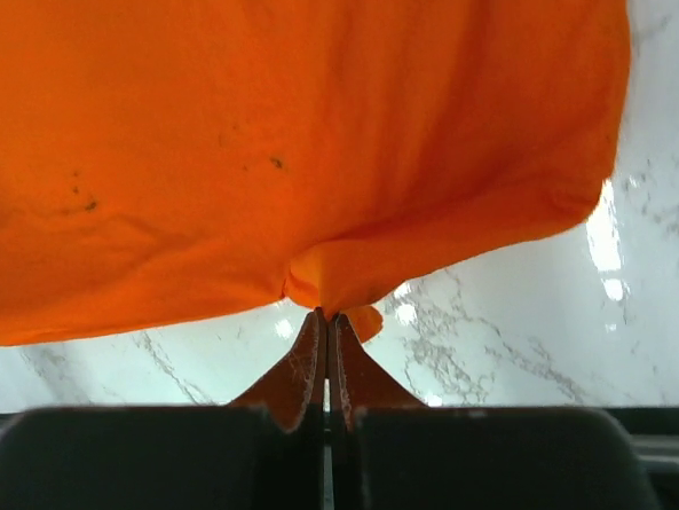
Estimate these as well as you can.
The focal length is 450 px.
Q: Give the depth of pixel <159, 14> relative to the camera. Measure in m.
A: 0.28
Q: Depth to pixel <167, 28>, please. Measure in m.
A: 0.28
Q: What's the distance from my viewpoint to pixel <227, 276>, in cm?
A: 33
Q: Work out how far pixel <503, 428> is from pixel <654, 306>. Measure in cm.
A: 26
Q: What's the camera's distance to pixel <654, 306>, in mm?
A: 243
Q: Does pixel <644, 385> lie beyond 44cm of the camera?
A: No
